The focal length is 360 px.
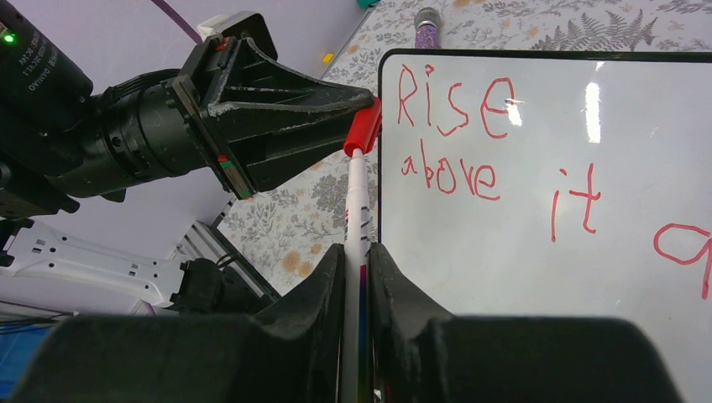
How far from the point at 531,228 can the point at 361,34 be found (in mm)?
688

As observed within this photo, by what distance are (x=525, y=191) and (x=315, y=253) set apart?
389 millimetres

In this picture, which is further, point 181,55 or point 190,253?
point 190,253

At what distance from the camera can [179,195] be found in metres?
0.821

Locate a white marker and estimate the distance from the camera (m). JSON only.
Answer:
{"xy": [356, 193], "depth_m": 0.144}

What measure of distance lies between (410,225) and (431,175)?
7.4cm

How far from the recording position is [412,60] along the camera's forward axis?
36.2 cm

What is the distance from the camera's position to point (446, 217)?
0.391 m

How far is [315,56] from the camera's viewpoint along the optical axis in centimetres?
92.2

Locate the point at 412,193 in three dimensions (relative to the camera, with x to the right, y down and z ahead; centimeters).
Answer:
(6.1, -1.4, 41.8)

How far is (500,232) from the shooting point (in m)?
0.347

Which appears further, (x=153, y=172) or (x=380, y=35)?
(x=380, y=35)

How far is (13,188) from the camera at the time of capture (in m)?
0.220

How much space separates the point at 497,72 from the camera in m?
0.303

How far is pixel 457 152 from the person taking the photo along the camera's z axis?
35.6cm

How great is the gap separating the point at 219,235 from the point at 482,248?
1.998 ft

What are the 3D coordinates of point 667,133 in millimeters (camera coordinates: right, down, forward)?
(199, -47, 233)

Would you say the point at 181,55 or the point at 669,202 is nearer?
the point at 669,202
